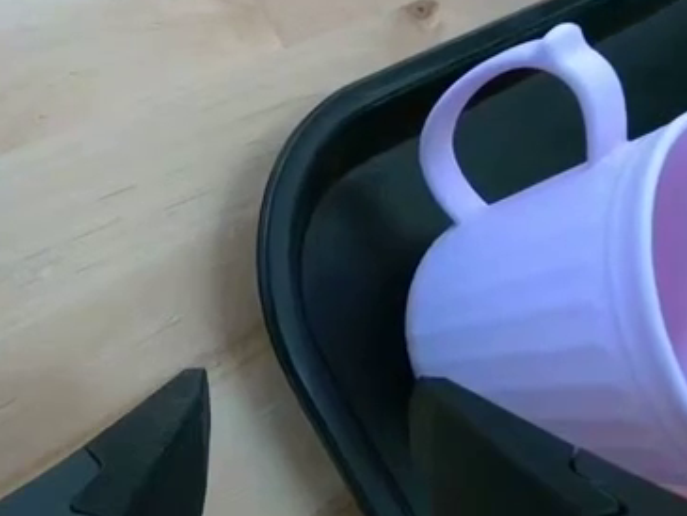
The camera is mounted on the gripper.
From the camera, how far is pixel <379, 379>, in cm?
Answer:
Its depth is about 19.3cm.
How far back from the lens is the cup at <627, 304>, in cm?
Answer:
12.6cm, roughly.
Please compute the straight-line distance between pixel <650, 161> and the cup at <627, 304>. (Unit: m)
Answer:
Around 0.030m, point to point.
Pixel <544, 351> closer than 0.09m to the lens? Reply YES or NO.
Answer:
NO
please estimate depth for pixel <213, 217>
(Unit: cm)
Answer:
It's about 17.8cm away.
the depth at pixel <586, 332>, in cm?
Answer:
Roughly 13.3cm.
